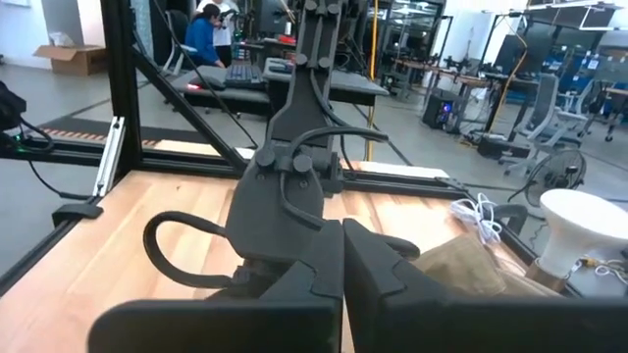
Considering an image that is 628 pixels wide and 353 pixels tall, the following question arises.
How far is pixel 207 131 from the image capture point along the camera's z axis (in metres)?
0.620

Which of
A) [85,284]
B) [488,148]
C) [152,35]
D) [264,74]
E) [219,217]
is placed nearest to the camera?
[85,284]

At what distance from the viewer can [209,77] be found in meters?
1.127

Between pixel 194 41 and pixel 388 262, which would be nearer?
pixel 388 262

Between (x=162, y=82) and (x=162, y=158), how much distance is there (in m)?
0.172

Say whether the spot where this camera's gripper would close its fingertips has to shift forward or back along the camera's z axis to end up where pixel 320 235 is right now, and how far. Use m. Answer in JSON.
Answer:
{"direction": "back", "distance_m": 0.020}

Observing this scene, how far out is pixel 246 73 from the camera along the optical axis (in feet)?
4.302

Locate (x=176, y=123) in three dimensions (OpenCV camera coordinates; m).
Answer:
(-1.434, -0.589, 3.364)

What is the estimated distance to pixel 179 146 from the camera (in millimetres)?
757

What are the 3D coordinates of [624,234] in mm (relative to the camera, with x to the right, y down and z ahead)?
(333, 60, 334)

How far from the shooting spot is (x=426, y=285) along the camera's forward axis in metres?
0.062

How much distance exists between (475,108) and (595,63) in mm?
1477

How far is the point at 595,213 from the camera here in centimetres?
36.0

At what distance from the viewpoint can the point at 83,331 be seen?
316 millimetres

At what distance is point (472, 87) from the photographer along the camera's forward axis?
4.860 m

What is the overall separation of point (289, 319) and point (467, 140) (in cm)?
510.7

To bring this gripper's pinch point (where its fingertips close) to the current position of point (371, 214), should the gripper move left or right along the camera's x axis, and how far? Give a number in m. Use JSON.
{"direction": "right", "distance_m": 0.107}

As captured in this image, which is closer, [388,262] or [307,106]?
[388,262]

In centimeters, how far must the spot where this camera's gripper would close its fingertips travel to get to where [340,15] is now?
28.7

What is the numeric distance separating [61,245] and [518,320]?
528 mm

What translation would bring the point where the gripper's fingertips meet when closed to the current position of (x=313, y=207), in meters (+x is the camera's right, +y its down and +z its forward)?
(-0.009, 0.002, 0.113)

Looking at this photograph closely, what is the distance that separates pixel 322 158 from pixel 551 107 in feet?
12.859

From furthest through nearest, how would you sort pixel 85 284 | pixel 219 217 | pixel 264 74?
pixel 264 74, pixel 219 217, pixel 85 284

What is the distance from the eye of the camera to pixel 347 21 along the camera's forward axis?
353 millimetres

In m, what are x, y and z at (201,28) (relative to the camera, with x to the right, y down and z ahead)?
(-1.235, -1.689, 3.563)

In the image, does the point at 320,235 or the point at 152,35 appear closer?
the point at 320,235

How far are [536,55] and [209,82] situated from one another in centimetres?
438.6
